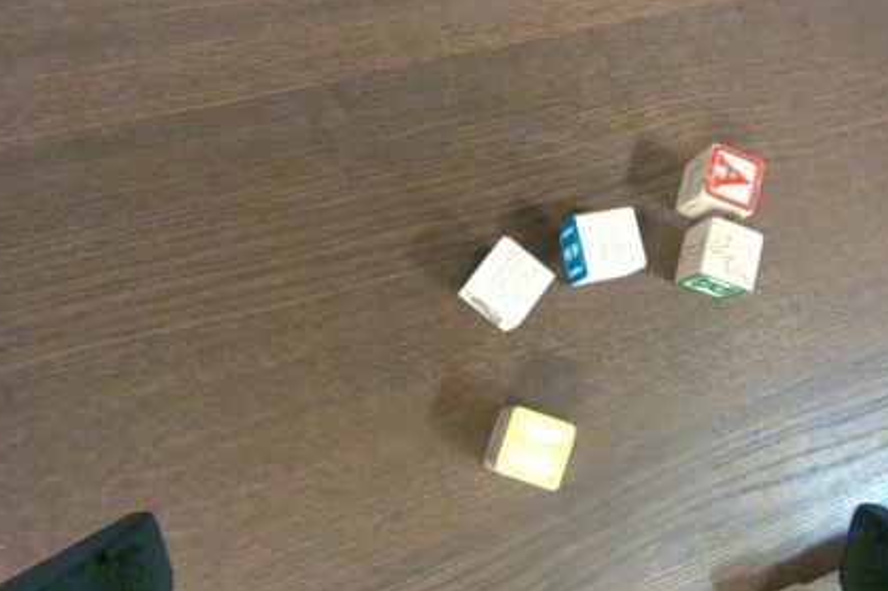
Best lateral move for the gripper to clear the red-and-white cube @ (723, 174): left.
The way the red-and-white cube @ (723, 174) must go, vertically in the frame, to land at the yellow-faced cube @ (535, 439) is down.
In this picture, the red-and-white cube @ (723, 174) is positioned, with respect to the yellow-faced cube @ (535, 439), to the right.
Horizontally in the image, the pale cube @ (505, 284) is, relative to the red-and-white cube @ (723, 174), to the left.
